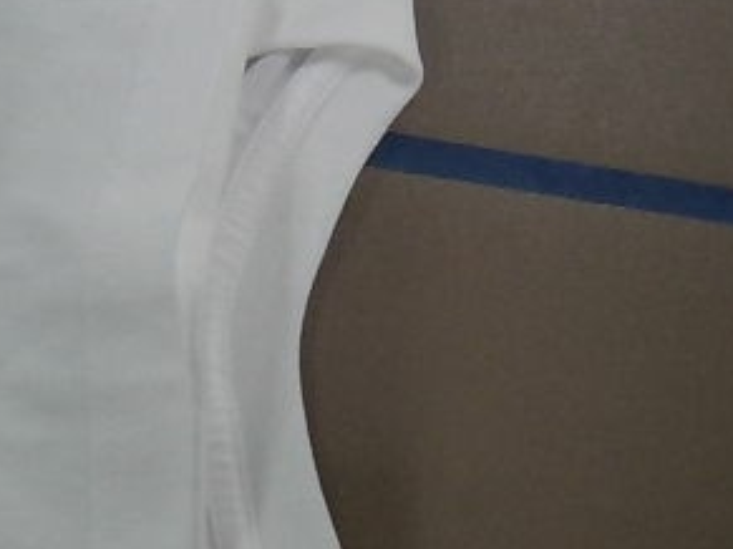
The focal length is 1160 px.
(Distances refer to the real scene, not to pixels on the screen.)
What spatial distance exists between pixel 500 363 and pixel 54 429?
106 mm

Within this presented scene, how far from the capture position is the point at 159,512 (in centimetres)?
25.8

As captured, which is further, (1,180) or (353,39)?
(353,39)

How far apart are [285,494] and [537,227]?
0.09m

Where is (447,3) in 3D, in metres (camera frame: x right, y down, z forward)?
(0.021, -0.070, 0.306)

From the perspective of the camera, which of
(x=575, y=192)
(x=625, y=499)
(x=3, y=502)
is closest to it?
(x=3, y=502)

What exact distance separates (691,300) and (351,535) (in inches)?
4.06

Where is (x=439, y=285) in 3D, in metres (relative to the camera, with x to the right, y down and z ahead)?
(0.018, 0.003, 0.284)

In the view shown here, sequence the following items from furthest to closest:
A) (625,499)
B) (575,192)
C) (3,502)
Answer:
(575,192)
(625,499)
(3,502)

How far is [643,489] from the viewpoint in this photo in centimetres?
27.7

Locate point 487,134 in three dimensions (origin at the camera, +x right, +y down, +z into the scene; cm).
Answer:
(3.0, -3.5, 29.7)

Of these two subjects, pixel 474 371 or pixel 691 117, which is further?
pixel 691 117

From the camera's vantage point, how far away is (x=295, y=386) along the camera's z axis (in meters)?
0.27

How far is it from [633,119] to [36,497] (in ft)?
0.57

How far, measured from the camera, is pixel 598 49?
0.31 m

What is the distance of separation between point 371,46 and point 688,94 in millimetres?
84

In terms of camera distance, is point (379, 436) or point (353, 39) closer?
point (379, 436)

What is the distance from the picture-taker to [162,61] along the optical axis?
28.5 cm

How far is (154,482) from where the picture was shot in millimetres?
260

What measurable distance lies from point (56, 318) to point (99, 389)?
1.9 cm

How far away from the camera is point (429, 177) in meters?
0.29

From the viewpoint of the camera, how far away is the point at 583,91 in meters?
0.30

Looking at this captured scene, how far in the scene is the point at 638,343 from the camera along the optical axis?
28.7cm
